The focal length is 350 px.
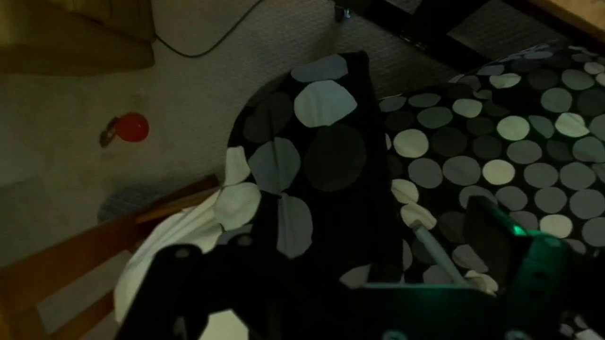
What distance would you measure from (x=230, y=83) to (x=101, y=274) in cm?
104.6

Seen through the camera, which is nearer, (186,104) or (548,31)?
(548,31)

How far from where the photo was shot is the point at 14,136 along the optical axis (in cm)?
151.5

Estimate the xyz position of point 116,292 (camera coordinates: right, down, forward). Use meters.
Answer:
(-0.366, 0.236, 0.675)

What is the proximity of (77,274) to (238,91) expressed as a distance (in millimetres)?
870

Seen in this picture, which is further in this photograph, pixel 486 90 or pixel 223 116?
pixel 223 116

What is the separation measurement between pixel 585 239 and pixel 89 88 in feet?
5.44

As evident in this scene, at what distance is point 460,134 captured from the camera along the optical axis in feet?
1.83

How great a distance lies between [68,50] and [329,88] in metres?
0.77

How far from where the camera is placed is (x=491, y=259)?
0.14m

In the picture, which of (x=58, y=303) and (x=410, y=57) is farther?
(x=58, y=303)

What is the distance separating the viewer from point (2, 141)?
152.7 centimetres

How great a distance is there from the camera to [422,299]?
9.2 cm

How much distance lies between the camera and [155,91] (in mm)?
1394

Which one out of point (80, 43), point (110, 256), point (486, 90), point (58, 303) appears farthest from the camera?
point (58, 303)

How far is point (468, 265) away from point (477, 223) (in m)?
0.45

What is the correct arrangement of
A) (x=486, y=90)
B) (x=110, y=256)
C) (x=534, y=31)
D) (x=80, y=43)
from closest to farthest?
(x=486, y=90), (x=110, y=256), (x=80, y=43), (x=534, y=31)

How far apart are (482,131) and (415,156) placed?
0.355 ft

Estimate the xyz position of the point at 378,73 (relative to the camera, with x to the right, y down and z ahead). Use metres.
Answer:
(0.263, -0.349, 1.238)

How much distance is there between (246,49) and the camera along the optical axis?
131.0cm

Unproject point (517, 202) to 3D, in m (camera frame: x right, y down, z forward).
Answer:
(0.323, 0.047, 0.527)

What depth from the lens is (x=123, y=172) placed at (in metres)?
1.47

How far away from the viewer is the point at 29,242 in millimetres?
1601
